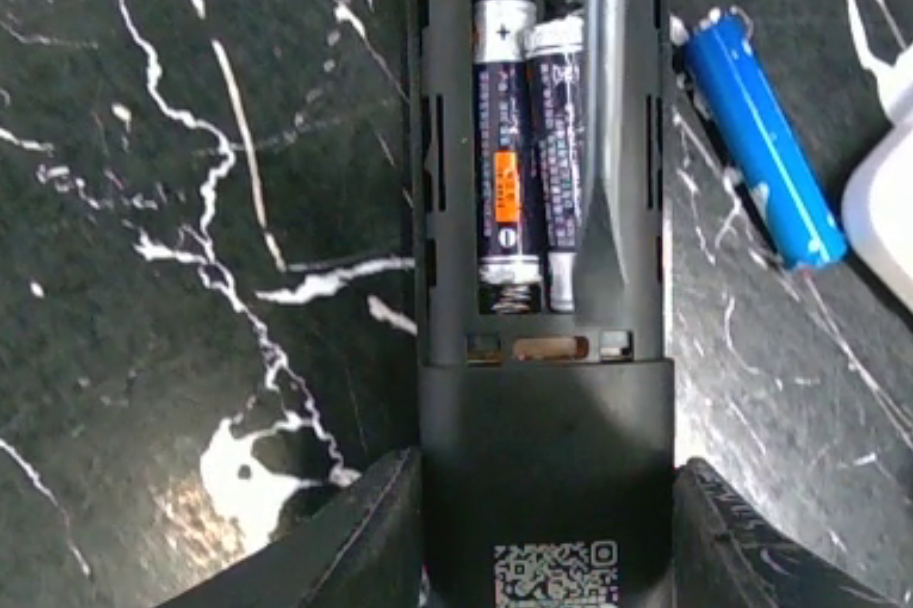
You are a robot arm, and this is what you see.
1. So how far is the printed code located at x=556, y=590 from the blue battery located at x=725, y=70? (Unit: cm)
About 8.5 centimeters
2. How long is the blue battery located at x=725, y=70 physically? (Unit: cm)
About 4.3 centimeters
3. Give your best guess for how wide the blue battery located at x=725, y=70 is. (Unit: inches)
About 0.4 inches
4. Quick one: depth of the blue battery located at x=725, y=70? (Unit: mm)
About 147 millimeters
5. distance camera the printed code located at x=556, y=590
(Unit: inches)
About 5.3 inches
